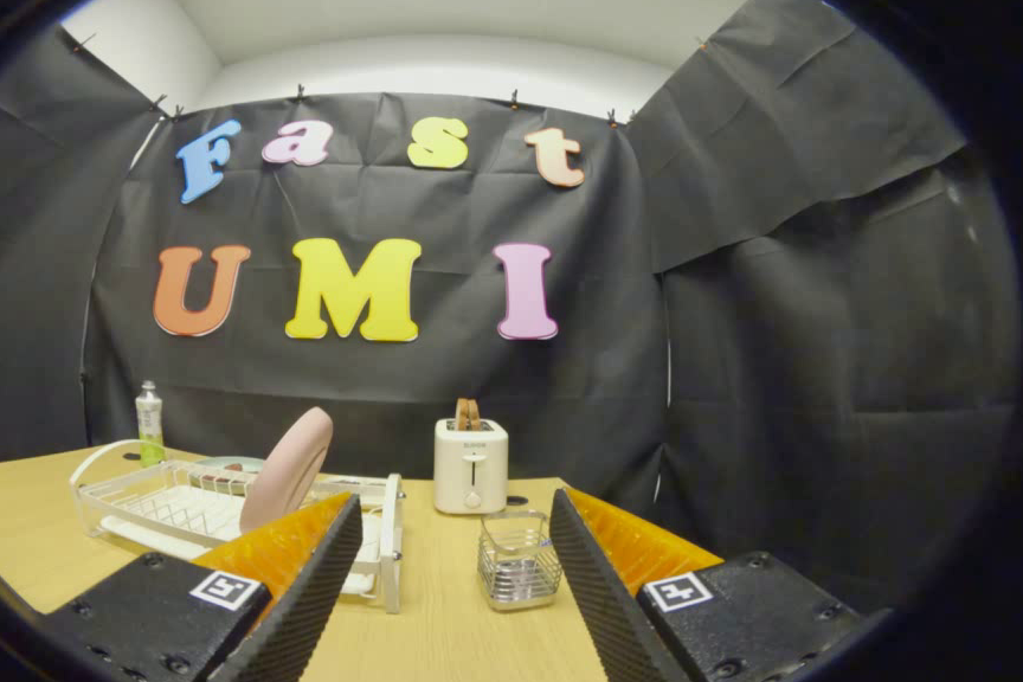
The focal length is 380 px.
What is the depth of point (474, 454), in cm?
59.9
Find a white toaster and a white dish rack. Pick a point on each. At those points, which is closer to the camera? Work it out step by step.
White toaster: pixel (470, 464), depth ≈ 59.6 cm
White dish rack: pixel (168, 504), depth ≈ 41.3 cm
Compare the depths: 41.3 < 59.6
Closer to the camera: white dish rack
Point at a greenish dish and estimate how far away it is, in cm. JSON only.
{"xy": [226, 462], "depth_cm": 72.0}
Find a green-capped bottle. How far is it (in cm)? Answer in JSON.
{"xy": [149, 422], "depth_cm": 57.8}
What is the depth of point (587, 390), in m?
0.994
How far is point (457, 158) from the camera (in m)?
1.016
